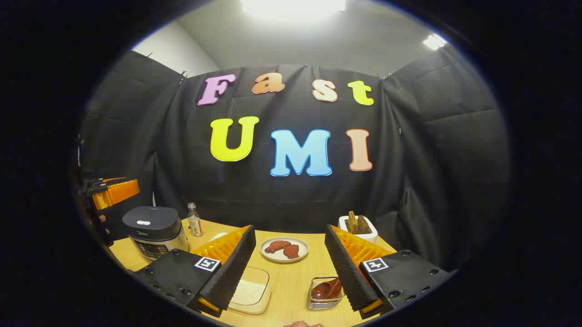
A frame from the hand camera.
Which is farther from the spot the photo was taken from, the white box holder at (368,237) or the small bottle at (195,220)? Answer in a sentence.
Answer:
Given the white box holder at (368,237) and the small bottle at (195,220), the farther one from the lens is the small bottle.
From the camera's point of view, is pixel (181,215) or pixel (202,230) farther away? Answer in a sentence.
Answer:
Measured from the camera, the farther of pixel (202,230) and pixel (181,215) is pixel (181,215).
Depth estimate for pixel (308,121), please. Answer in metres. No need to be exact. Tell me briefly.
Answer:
The picture puts pixel (308,121) at a depth of 0.82 m.
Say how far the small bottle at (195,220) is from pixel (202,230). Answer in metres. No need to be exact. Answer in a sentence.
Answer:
The Euclidean distance from the small bottle at (195,220) to pixel (202,230) measures 0.13 m.
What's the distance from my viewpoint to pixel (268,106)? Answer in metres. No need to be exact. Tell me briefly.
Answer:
The camera is separated from pixel (268,106) by 0.81 m.
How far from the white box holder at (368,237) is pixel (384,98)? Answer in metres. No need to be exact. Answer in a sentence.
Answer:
The Euclidean distance from pixel (384,98) to the white box holder at (368,237) measures 1.08 m.
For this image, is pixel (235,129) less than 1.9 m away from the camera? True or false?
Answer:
true
